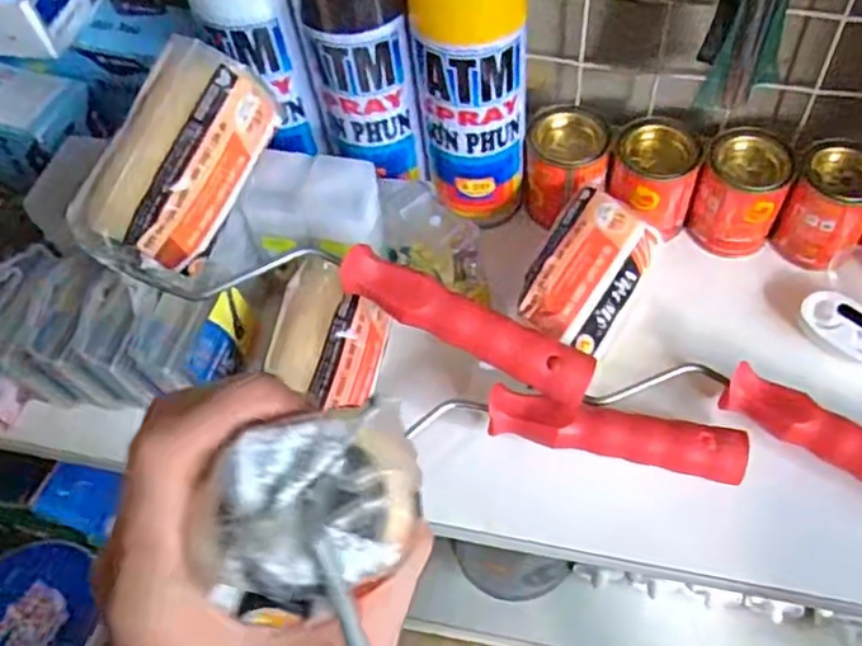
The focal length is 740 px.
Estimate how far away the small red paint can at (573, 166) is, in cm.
49.4
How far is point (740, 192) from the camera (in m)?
0.464
